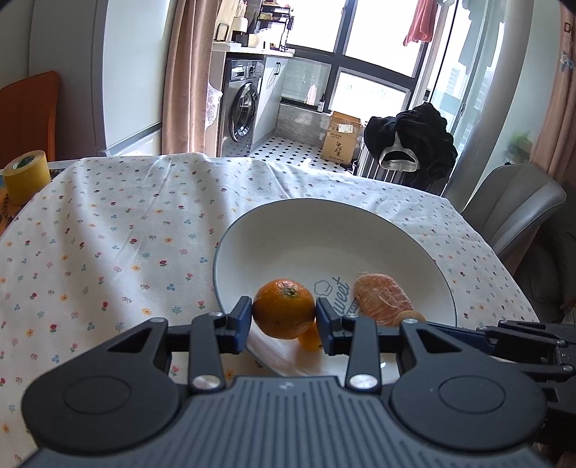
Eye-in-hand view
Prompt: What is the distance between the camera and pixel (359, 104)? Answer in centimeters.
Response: Somewhere near 243.3 cm.

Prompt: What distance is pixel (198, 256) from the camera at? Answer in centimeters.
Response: It's 24.0 cm away.

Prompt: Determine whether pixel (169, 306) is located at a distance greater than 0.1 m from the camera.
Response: yes

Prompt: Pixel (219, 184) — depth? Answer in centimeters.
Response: 31.8 cm.

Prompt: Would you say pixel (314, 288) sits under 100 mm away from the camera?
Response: no

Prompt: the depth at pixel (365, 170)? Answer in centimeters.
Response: Approximately 119.3 cm.

